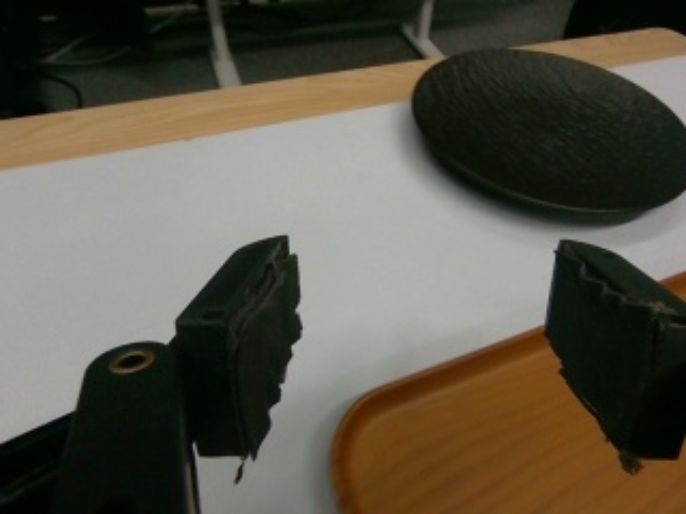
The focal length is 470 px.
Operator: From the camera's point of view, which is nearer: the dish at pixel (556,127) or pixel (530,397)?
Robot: Pixel (530,397)
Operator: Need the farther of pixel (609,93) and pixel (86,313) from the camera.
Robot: Pixel (609,93)
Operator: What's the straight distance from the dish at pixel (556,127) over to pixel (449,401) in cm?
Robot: 24.7 cm
